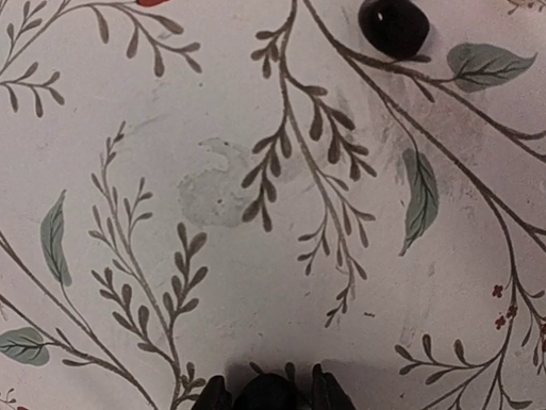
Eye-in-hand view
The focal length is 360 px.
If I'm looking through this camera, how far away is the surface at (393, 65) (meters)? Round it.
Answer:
0.09 meters
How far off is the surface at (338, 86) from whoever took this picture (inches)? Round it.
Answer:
3 inches
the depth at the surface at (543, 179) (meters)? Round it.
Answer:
0.09 meters
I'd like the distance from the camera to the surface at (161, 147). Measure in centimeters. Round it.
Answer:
9 centimeters
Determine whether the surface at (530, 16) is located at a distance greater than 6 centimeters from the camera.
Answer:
Yes
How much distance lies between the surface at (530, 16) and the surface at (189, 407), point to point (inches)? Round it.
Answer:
6 inches
